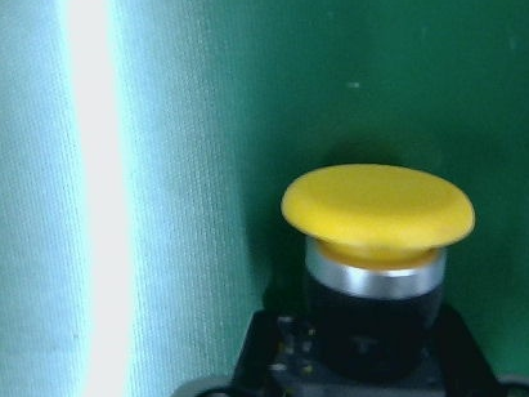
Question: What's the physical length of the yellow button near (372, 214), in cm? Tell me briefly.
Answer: The actual length of the yellow button near (372, 214) is close to 4.2 centimeters.

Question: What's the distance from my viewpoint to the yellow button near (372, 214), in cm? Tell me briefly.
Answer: The yellow button near (372, 214) appears at a camera distance of 12.9 centimeters.

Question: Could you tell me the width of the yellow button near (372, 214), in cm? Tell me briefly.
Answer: The width across the yellow button near (372, 214) works out to 2.4 centimeters.

